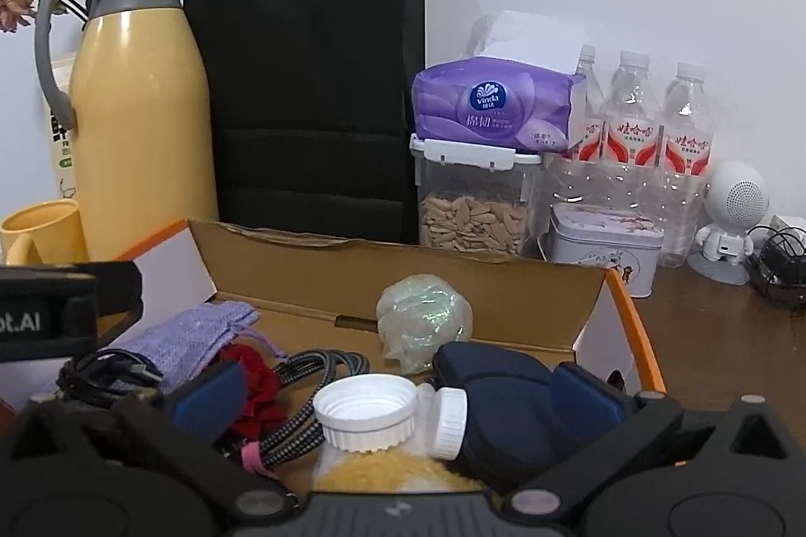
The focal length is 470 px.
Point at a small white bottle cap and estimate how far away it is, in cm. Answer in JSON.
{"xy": [449, 415], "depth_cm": 17.3}
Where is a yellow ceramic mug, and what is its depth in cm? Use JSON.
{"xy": [43, 233], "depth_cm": 33.7}
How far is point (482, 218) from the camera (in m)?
0.406
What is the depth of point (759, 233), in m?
0.439
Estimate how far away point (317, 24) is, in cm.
39.9
